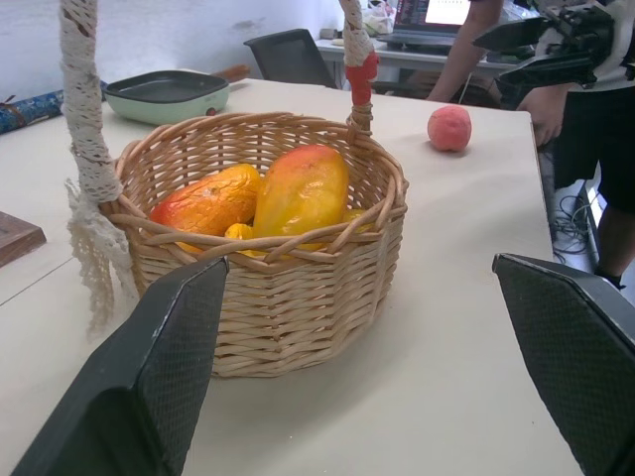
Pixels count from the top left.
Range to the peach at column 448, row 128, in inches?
Roughly 21.2 in
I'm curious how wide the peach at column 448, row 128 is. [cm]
Roughly 6.0 cm
